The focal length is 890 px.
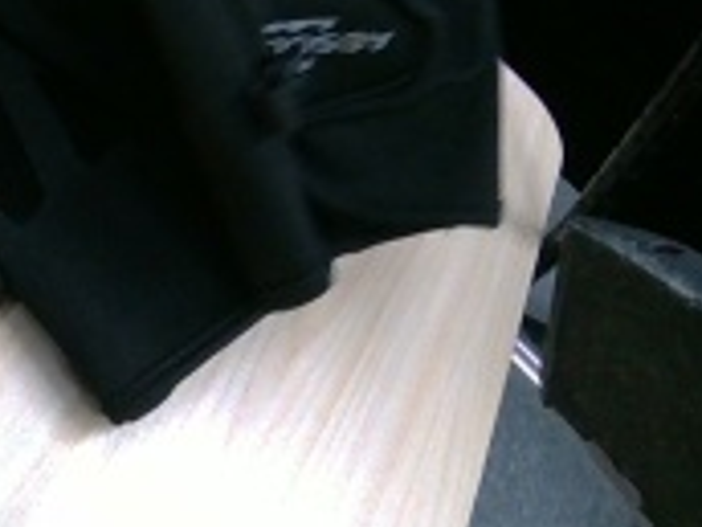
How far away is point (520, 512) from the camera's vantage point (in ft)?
3.906

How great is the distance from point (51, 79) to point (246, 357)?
83 millimetres

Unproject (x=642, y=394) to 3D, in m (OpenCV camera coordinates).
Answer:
(0.027, 0.012, 0.093)

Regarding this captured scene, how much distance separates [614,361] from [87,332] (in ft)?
0.372

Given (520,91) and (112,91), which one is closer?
(112,91)

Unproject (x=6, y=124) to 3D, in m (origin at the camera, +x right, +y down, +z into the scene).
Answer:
(-0.077, -0.031, 0.188)

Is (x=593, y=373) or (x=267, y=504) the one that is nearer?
(x=593, y=373)

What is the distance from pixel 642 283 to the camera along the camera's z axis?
9.2cm

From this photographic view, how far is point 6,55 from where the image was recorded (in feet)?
0.642

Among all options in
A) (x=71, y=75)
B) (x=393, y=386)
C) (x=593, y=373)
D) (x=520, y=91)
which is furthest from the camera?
(x=520, y=91)

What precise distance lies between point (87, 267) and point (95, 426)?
0.111 ft

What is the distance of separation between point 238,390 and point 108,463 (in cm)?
4.1

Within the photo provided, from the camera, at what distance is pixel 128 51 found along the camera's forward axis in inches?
8.53

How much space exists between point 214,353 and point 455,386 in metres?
0.093

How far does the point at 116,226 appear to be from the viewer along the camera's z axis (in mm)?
193

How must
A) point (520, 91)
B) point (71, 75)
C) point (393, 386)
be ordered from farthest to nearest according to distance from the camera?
point (520, 91) > point (393, 386) > point (71, 75)

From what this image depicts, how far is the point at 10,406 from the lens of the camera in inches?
6.72

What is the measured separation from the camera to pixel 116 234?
192 mm

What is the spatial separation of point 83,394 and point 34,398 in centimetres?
1.2

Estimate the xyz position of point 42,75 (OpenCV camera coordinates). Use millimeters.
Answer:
(-73, -45, 200)

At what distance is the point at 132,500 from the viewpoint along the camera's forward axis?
18.1 cm

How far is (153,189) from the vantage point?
0.671 feet

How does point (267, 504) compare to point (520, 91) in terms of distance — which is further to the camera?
point (520, 91)
